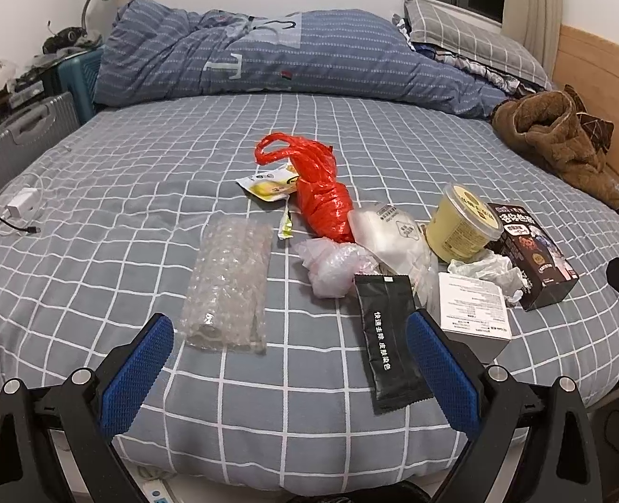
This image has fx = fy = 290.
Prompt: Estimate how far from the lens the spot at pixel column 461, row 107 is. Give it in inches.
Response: approximately 32.3 inches

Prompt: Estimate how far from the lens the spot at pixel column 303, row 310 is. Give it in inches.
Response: approximately 10.3 inches

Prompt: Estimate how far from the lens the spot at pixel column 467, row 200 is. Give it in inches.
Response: approximately 11.4 inches

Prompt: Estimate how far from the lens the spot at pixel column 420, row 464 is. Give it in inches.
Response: approximately 7.2 inches

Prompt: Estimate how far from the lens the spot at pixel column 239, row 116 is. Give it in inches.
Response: approximately 26.3 inches

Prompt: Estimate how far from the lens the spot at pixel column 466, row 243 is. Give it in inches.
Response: approximately 11.2 inches

